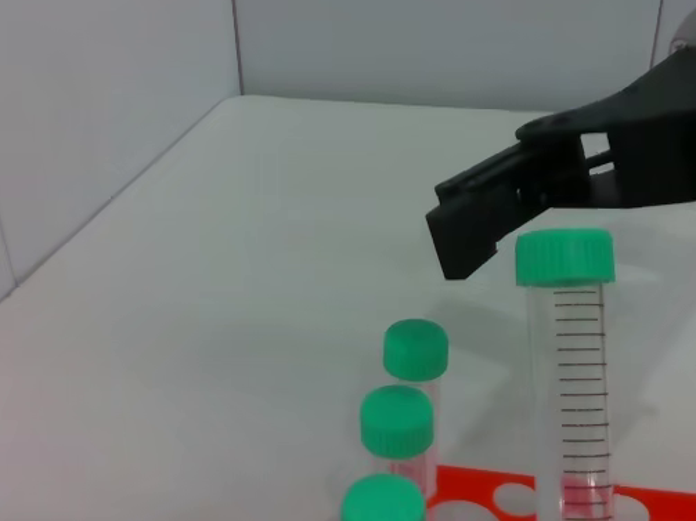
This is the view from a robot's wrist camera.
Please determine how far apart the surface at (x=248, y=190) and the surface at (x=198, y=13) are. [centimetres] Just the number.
17.9
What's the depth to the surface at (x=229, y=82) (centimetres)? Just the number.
77.7
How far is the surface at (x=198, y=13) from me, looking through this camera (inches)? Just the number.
27.4
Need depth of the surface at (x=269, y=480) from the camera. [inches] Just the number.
14.3
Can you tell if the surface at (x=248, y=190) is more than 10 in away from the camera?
Yes.
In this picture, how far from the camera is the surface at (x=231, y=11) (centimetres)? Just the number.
76.3
